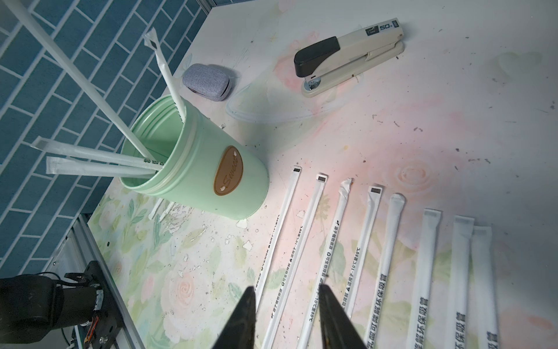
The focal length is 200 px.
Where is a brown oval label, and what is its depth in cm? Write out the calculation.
Pixel: (229, 170)
Edges: (222, 195), (237, 149)
Size in pixels = sqrt((237 - 222)**2 + (195 - 149)**2) = 48 px
True size ~ 5.6 cm
Depth = focal length * true size / size in pixels = 200 * 5.6 / 48 = 23.3 cm
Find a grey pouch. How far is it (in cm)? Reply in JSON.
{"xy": [204, 79], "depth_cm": 43.5}
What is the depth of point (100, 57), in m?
0.510
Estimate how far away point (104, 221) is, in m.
0.511
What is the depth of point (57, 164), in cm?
15.6
